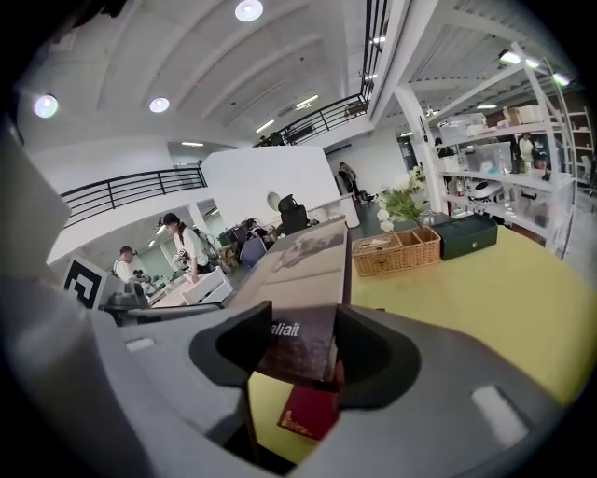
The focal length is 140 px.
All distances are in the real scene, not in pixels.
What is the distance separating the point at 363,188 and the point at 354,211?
2799 millimetres

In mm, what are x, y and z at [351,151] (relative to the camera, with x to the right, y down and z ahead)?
(1846, -3146, 4720)

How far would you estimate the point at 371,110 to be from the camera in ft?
9.504

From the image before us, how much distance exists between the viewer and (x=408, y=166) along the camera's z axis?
438.5 centimetres

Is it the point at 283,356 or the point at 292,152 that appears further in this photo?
the point at 292,152

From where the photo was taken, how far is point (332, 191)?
3.280 meters

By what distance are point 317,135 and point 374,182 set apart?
2.724m

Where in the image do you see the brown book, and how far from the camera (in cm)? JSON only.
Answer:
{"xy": [308, 270], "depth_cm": 13.1}

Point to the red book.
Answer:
[312,413]

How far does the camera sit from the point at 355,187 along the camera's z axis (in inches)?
194.09

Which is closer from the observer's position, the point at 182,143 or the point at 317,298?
the point at 317,298

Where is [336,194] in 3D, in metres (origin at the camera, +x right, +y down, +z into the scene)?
(0.821, -0.977, 3.279)

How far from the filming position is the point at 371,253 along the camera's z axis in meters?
0.448

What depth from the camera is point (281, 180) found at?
3527mm

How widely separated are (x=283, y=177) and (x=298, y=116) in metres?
5.054

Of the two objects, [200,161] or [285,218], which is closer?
[285,218]

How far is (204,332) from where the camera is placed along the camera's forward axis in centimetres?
5.0

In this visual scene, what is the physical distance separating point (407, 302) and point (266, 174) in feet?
12.928

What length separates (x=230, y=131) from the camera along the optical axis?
5.319m
